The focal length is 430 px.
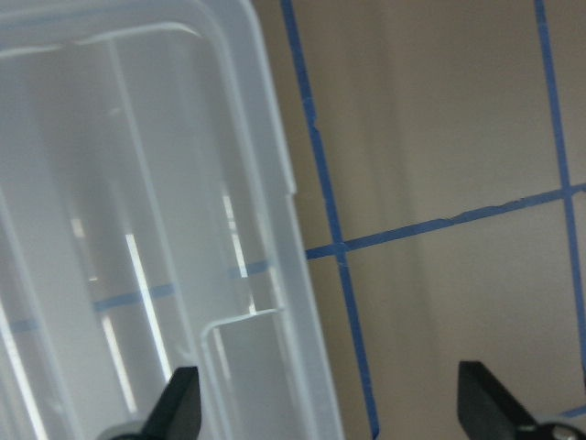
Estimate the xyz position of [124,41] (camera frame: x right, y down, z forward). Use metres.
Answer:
(-0.137, -0.143, 0.342)

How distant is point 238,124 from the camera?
14.35 inches

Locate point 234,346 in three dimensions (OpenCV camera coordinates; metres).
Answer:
(-0.055, 0.115, 0.390)

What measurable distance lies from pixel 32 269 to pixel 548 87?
490 millimetres

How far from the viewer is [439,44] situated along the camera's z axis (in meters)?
0.380

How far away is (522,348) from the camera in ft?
1.430

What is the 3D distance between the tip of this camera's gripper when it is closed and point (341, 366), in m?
0.264

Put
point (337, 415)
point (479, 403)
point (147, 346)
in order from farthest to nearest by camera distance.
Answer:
point (337, 415) → point (147, 346) → point (479, 403)

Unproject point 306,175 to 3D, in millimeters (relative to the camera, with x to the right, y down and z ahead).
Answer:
(10, -40, 379)

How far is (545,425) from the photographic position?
10.5 cm

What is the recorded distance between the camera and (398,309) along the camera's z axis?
0.410 m

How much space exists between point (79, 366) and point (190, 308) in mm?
108

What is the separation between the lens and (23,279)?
354 millimetres

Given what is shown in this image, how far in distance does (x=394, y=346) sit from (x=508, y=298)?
0.126 meters

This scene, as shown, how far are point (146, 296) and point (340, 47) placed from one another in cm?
27.4

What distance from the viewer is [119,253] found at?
36.4 cm

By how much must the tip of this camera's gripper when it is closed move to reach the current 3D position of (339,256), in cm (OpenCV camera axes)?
(2.9, -2.4, 23.3)

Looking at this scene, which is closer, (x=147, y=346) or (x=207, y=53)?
(x=207, y=53)

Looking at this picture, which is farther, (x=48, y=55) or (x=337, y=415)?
(x=337, y=415)

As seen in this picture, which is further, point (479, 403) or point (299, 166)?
point (299, 166)

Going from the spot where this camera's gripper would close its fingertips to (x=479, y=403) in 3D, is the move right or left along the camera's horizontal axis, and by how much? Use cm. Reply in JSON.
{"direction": "right", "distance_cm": 4.4}

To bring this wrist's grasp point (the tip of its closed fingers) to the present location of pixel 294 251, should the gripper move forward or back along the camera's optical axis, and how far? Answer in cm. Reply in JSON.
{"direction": "forward", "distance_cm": 22.7}

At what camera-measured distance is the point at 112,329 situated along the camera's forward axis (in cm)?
37.2

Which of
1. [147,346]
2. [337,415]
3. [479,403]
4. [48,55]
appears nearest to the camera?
[479,403]

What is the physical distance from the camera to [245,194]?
0.374m

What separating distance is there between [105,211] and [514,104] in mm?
380

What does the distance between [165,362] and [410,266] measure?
9.55 inches
